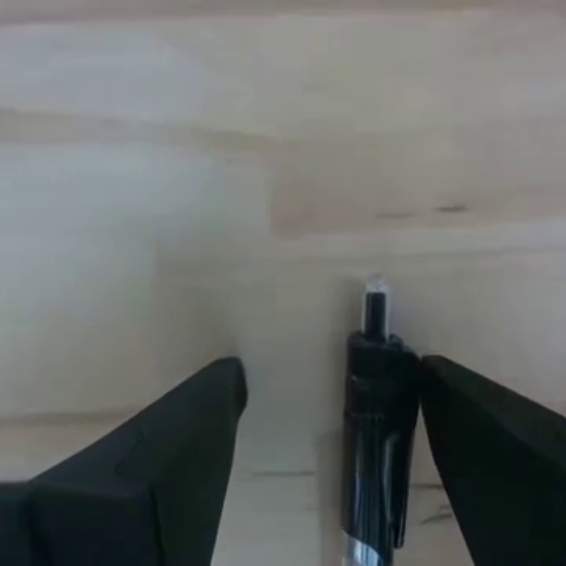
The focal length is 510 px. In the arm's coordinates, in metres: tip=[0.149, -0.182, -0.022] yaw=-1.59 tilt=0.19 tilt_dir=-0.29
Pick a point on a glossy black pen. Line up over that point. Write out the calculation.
Glossy black pen: pixel (379, 425)
Going straight down, the gripper lands at: (327, 373)
Offset right in the image: about 0.008 m
Offset up in the image: about -0.007 m
Image right, in the arm's axes = (cos(yaw), sin(yaw)) = (cos(-1.59), sin(-1.59)) = (-0.019, -1.000)
Image up, in the arm's axes = (-sin(yaw), cos(yaw)) = (1.000, -0.019)
Move = offset right * image right + offset up * image up = 0.008 * (-0.019, -1.000) + (-0.007) * (1.000, -0.019) = (-0.007, -0.008) m
Goal = tip + move = (0.149, -0.182) + (-0.007, -0.008) = (0.142, -0.190) m
Length of the move = sqrt((-0.007)^2 + (-0.008)^2) = 0.011 m
Lined up before the move (within 0.02 m)? 0.011 < 0.02, so yes
